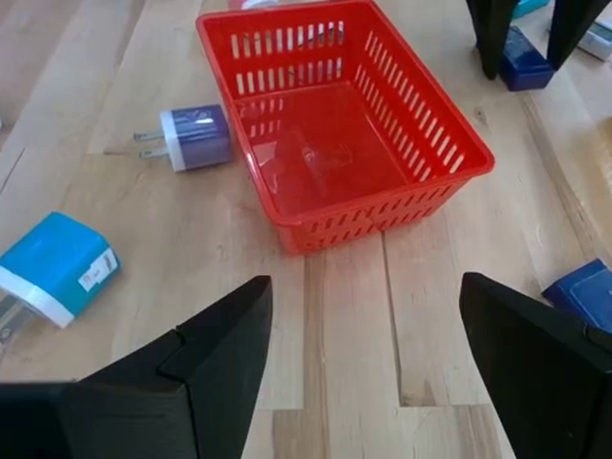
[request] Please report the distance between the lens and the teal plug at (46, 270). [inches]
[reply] 7.1
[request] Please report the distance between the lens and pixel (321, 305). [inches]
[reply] 8.3
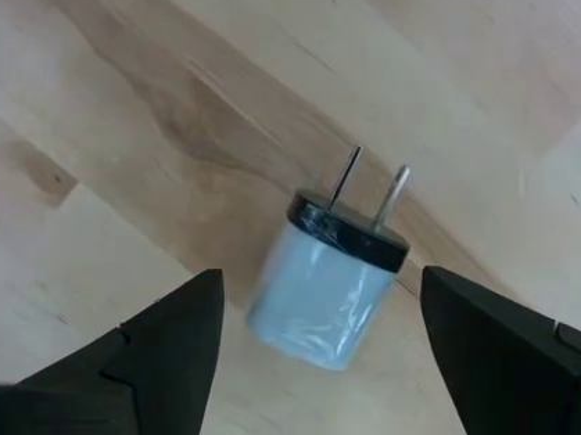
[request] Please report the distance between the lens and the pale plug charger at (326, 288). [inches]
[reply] 4.1
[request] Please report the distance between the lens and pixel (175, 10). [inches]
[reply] 5.1
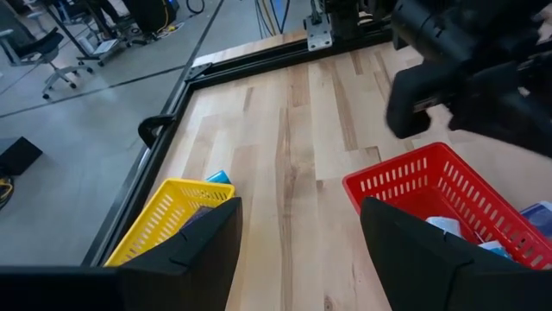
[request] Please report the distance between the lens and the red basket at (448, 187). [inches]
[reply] 11.0
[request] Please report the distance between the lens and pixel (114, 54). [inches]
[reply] 154.2
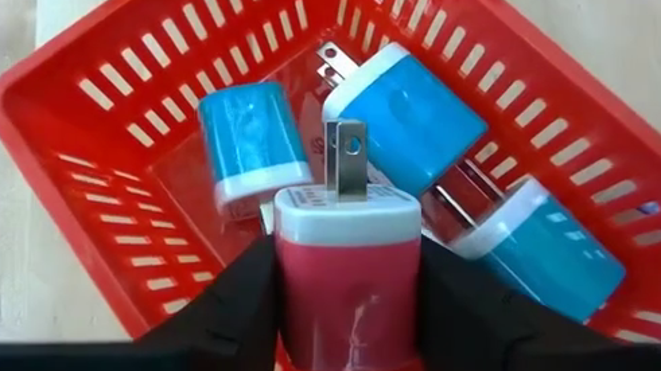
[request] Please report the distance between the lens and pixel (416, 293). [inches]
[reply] 3.7
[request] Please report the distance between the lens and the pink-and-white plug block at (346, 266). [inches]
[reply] 3.3
